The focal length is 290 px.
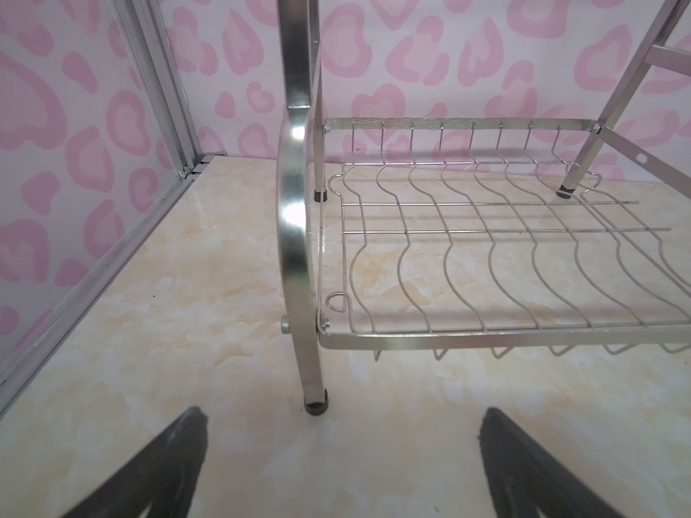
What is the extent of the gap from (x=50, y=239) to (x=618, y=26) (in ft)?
2.111

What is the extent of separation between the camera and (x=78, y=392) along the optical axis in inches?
7.55

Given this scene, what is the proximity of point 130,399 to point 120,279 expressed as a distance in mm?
117

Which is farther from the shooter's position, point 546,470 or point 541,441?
point 541,441

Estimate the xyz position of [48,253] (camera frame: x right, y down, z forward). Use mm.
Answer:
(-292, -5, 278)

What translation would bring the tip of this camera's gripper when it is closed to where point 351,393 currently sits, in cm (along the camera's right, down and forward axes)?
(0.7, 3.5, 10.4)

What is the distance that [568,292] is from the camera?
0.872ft

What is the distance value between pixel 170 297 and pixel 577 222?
0.435m

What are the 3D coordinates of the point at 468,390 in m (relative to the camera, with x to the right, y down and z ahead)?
(0.085, 0.085, 0.203)

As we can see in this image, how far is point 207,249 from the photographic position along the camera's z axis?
0.290 metres

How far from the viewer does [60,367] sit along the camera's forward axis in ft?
0.665

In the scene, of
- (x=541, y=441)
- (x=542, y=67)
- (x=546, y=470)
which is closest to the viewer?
(x=546, y=470)

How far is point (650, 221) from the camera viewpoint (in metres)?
0.344

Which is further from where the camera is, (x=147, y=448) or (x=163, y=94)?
(x=163, y=94)

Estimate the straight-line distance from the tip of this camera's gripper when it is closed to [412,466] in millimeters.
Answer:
108

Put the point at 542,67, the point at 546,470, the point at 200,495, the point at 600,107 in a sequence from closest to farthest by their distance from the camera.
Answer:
the point at 546,470, the point at 200,495, the point at 542,67, the point at 600,107

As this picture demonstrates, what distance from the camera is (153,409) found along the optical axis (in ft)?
0.611

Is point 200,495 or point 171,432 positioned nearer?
point 171,432

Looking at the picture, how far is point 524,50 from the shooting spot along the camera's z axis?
1.156 feet

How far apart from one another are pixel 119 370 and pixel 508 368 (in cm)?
28.1

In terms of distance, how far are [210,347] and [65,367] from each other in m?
0.099

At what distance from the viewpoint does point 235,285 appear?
0.849ft

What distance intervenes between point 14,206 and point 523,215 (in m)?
0.509

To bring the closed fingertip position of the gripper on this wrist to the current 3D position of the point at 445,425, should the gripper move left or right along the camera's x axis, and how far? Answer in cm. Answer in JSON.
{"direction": "right", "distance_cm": 6.6}

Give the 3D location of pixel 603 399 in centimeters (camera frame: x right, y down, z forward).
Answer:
(17.7, 9.0, 20.2)

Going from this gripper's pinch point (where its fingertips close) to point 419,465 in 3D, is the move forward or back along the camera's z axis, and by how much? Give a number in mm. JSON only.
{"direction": "forward", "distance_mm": 77}

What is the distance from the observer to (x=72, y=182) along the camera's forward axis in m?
0.296
